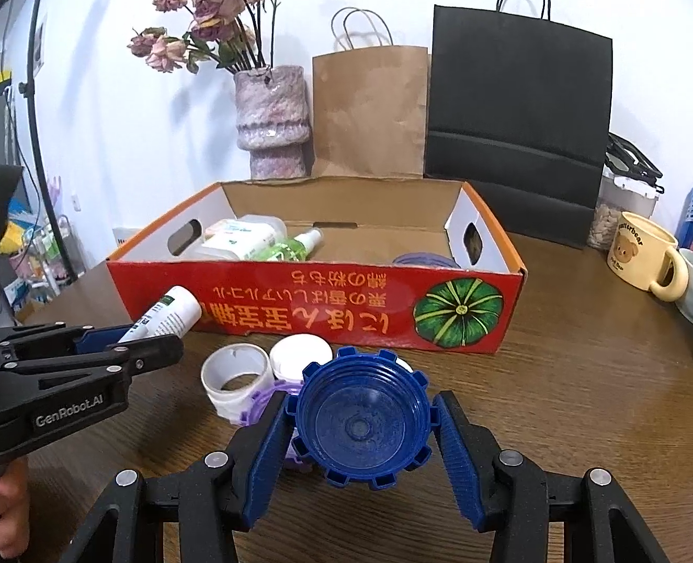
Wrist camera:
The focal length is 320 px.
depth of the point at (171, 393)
I'd say 7.5 in.
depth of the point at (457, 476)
I'd say 2.9 in.
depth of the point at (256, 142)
I'd say 19.1 in.
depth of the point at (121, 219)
I'd say 38.2 in.
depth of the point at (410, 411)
I'd say 4.1 in.
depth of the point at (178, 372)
I'd say 8.2 in.
